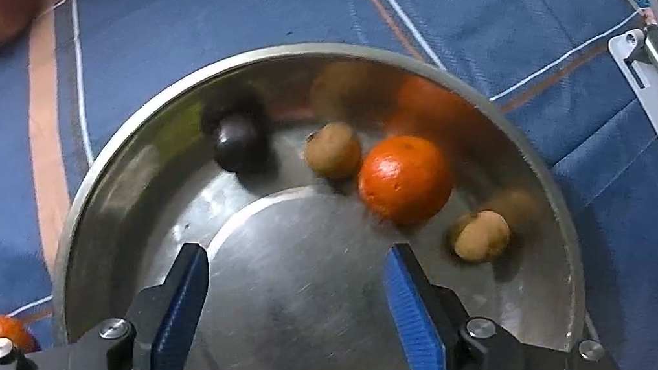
Give me the width of the orange at pixel (404, 177), please. Tell me briefly.
The real-world width of the orange at pixel (404, 177) is close to 0.038 meters.
What depth does the camera see the orange at pixel (404, 177) at? Tell me briefly.
The orange at pixel (404, 177) appears at a camera distance of 0.148 meters.
Range to the steel bowl? Tell me briefly.
Looking through the camera, the steel bowl is about 0.168 meters away.
I'm wondering how far the orange at pixel (404, 177) is from the steel bowl at pixel (296, 312). Tell me briefly.
Straight-line distance, the steel bowl at pixel (296, 312) to the orange at pixel (404, 177): 0.077 meters.
